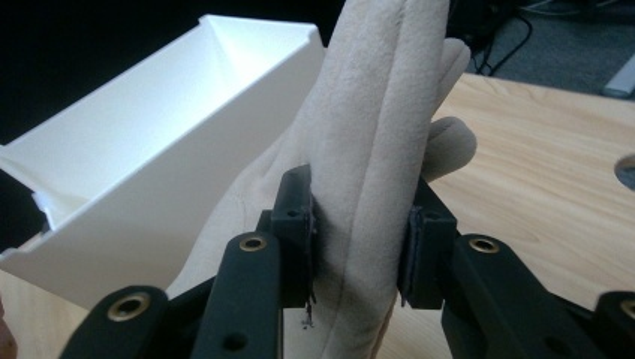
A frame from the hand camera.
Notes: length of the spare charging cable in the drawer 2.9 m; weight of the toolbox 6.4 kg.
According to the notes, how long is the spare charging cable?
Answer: The spare charging cable is 2.9 m long.
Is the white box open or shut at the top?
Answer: Open at the top
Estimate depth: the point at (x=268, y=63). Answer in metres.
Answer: Around 0.385 metres.
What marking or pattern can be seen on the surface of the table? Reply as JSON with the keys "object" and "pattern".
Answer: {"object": "table", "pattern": "wood grain"}
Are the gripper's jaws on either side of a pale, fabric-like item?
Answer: Yes, the jaws are on either side of it.
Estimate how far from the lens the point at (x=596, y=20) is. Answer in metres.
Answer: Depth: 1.385 metres.
